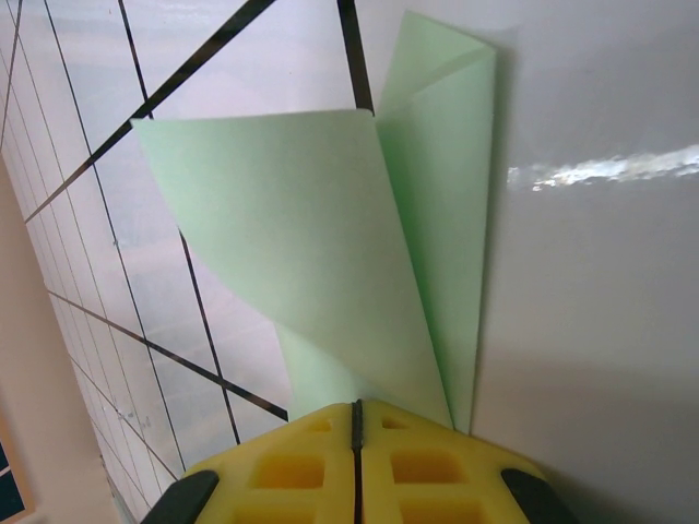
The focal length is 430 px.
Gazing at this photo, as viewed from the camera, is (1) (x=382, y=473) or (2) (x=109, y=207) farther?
(2) (x=109, y=207)

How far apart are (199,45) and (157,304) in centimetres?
12.7

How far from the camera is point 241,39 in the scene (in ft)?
0.303

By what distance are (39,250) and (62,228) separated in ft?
0.828

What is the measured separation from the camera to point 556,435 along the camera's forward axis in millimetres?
61

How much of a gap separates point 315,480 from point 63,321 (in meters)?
0.620

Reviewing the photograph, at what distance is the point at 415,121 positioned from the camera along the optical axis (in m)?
0.065

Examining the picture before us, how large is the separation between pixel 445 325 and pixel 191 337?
0.131m

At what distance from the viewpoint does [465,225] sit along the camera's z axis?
0.063 metres

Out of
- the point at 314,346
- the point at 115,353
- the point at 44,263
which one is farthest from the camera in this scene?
the point at 44,263

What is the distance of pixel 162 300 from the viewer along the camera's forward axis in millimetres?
191

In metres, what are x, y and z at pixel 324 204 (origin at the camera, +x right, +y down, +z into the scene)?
(-0.004, -0.011, 0.075)

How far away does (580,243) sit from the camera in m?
0.052

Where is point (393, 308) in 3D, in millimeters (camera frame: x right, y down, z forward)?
(8, 7, 77)

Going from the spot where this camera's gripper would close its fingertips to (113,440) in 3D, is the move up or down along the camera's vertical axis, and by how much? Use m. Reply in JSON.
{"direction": "down", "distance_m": 0.173}

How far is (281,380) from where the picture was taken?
122 millimetres

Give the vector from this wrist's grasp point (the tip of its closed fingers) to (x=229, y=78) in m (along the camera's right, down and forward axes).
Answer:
(-0.030, -0.078, 0.007)

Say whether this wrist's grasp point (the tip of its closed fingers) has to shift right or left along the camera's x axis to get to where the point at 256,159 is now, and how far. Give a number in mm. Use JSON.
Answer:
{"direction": "left", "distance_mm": 18}

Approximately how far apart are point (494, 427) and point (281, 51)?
0.078m

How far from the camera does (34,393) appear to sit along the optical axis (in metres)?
0.646

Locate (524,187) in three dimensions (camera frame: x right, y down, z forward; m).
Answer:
(0.022, -0.010, 0.055)

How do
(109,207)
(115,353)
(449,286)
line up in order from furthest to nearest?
(115,353), (109,207), (449,286)

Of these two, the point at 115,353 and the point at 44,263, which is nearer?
the point at 115,353

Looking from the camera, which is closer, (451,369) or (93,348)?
(451,369)

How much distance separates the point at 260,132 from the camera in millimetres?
74

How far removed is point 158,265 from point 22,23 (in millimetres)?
199

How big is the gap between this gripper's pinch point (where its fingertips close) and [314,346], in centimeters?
2.0
